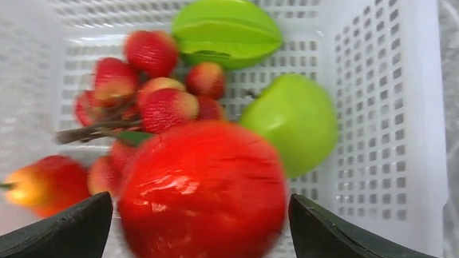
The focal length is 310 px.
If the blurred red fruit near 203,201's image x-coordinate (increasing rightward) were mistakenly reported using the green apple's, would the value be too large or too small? too large
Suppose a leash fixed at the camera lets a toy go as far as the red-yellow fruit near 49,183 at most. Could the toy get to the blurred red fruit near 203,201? yes
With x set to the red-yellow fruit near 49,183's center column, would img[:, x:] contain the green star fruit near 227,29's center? yes
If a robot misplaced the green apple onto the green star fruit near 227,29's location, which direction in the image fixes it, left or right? right
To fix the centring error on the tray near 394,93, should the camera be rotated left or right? right
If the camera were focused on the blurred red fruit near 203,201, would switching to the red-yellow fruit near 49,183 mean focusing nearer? no
